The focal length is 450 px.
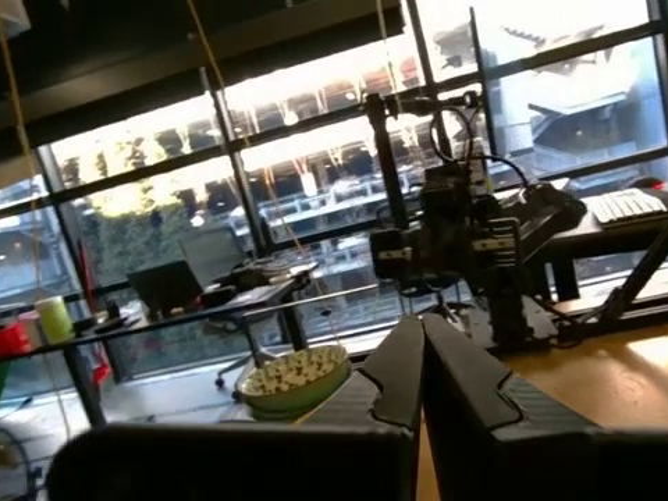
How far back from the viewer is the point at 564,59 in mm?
2957

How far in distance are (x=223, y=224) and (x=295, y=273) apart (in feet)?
4.334

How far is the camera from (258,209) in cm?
349.9

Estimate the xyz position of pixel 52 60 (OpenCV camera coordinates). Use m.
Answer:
(-2.023, -1.372, 3.454)

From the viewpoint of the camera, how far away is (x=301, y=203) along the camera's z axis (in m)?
3.432

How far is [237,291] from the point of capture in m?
2.355

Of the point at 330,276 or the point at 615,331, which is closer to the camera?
the point at 615,331

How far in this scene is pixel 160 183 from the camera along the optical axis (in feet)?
11.845

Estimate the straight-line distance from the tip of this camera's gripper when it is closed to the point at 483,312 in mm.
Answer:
722

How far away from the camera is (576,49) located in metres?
2.936

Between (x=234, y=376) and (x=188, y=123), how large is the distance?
1914 millimetres

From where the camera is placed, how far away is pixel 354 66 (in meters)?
3.216

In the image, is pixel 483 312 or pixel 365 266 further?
pixel 365 266

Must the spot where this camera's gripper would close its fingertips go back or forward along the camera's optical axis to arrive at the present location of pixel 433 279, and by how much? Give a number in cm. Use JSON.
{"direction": "forward", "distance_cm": 44.2}

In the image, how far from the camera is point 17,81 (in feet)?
11.553

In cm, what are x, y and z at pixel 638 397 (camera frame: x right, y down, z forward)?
(34.6, 16.8, 47.5)

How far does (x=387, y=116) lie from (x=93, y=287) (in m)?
3.301

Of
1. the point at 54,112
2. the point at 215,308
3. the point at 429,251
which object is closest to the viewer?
the point at 429,251

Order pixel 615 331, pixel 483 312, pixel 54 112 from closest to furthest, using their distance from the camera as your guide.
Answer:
pixel 615 331, pixel 483 312, pixel 54 112

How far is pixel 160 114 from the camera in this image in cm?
353.0

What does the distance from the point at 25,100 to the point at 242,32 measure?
1.714m

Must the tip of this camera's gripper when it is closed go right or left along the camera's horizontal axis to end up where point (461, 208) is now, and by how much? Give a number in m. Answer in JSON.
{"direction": "right", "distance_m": 0.137}

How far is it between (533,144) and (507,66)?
22.53 inches

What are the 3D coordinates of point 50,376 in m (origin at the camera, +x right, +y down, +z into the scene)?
(-2.153, 0.965, 3.636)

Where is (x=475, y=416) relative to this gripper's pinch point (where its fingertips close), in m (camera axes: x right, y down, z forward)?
(-0.002, 0.003, -0.048)

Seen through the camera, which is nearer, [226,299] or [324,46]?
[226,299]

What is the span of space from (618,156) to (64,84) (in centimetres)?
401.7
